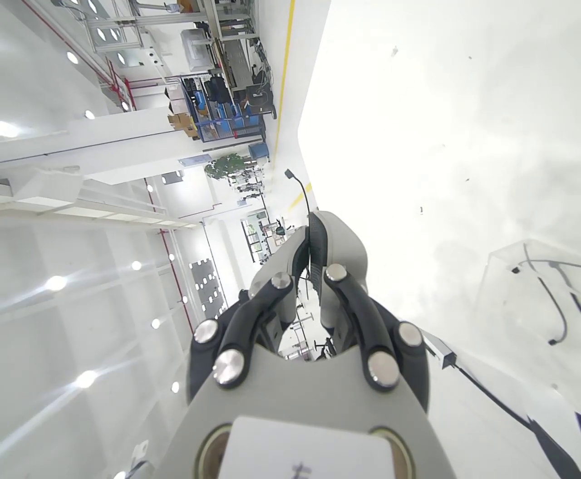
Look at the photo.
Hey, which is nearer the camera, pixel [540, 301] or the potted plant seen at [224, 165]?
pixel [540, 301]
Hey, which is nearer the camera, pixel [483, 92] or pixel [396, 225]?
pixel [483, 92]
Hey, which is nearer the camera, pixel [434, 52] or pixel [188, 198]?
pixel [434, 52]
Hey, which is nearer the camera, pixel [245, 310] or pixel [120, 193]?
pixel [245, 310]
If you measured straight from pixel [188, 198] to pixel [396, 225] with a ruler, what would you get in cm? Round it. Say it as you would aloud.
seven hundred sixty-nine centimetres
